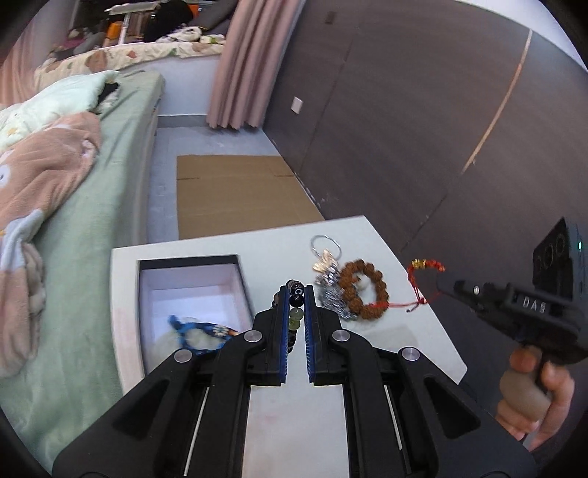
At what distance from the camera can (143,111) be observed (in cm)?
56.7

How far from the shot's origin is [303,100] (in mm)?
1166

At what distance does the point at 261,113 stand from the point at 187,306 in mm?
1644

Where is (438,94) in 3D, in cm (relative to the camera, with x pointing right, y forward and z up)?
(47.7, 52.6, 46.9)

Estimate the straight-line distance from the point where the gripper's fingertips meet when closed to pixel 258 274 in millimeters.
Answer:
165

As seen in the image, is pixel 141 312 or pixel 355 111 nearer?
pixel 141 312

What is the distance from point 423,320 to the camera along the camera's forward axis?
308mm

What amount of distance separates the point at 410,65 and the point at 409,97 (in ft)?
0.457

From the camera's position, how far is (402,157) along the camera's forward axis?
71.3 cm

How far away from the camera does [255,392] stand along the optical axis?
0.614ft

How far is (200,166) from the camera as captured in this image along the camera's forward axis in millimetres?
1144

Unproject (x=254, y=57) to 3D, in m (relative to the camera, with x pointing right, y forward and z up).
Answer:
(-0.257, 1.102, 1.148)

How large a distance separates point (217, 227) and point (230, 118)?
3.205 feet

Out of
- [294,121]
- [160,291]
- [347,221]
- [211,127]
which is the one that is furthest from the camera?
[211,127]

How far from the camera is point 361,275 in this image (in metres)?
0.337

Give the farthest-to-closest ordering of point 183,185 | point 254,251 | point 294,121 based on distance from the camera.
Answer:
1. point 294,121
2. point 183,185
3. point 254,251

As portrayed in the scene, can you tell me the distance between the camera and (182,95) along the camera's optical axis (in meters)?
1.229

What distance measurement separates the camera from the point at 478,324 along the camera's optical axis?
500mm

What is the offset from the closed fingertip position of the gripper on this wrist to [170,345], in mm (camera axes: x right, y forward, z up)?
(-124, 52, -75)

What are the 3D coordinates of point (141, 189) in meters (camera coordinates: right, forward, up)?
(-0.478, 0.578, 0.144)

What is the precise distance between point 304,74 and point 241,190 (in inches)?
32.05

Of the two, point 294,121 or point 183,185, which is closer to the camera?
point 183,185

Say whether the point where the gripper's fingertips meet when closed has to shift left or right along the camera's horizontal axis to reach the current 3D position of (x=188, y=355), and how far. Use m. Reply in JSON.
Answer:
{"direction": "left", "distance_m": 0.039}

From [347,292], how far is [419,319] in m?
0.146

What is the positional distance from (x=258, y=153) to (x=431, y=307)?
1312 millimetres

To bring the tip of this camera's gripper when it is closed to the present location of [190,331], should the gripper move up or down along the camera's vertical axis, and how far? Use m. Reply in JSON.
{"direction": "down", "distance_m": 0.063}

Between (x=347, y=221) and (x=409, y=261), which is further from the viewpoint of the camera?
(x=409, y=261)
